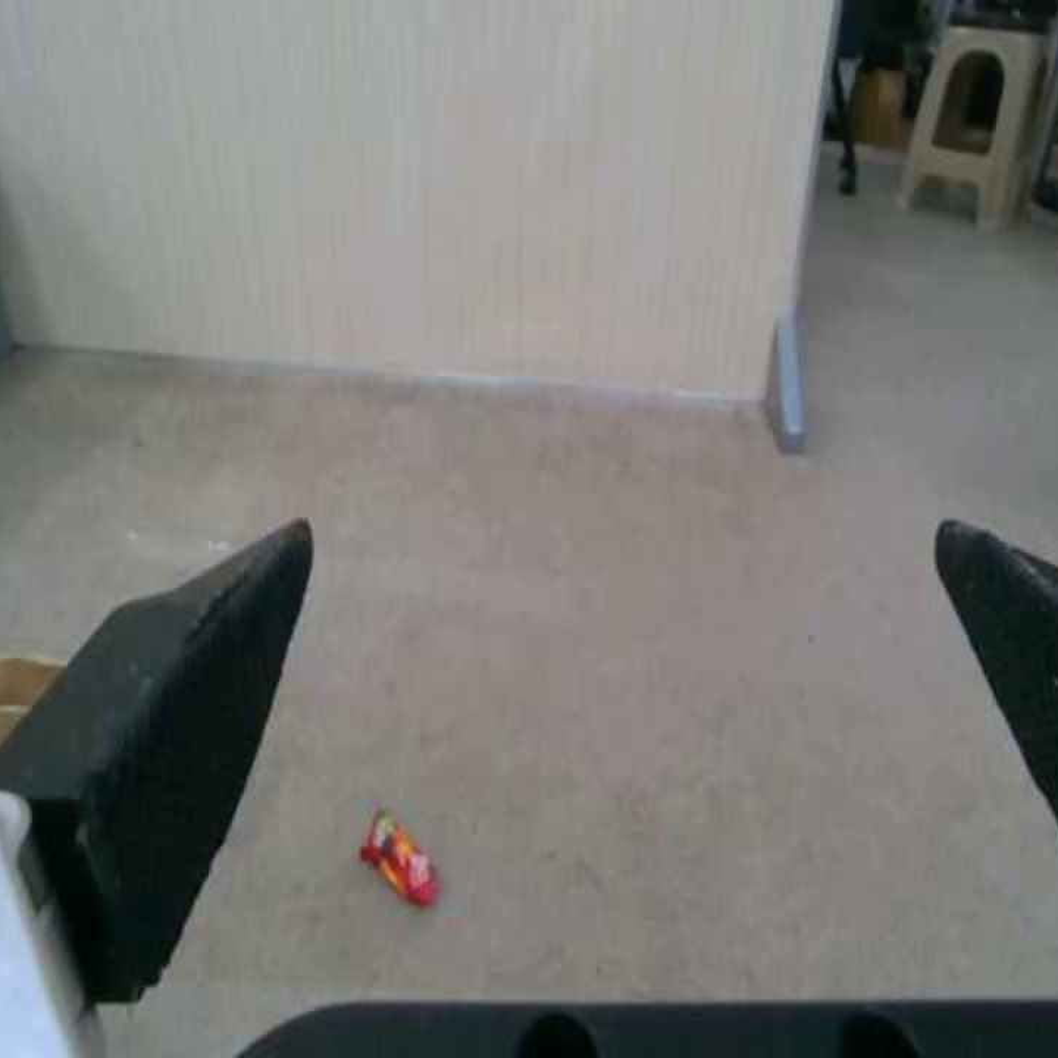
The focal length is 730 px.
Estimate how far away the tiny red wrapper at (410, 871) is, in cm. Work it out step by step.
True size ≈ 6.8 cm
Edge pixels: (368, 829), (436, 897)
Size in pixels = √((436 − 368)² + (897 − 829)²) = 96 px
Distance = focal length × true size / size in pixels = 730 × 6.8 / 96 = 51.7 cm
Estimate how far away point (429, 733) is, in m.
0.61
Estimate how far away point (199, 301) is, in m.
1.14
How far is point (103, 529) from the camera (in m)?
0.81
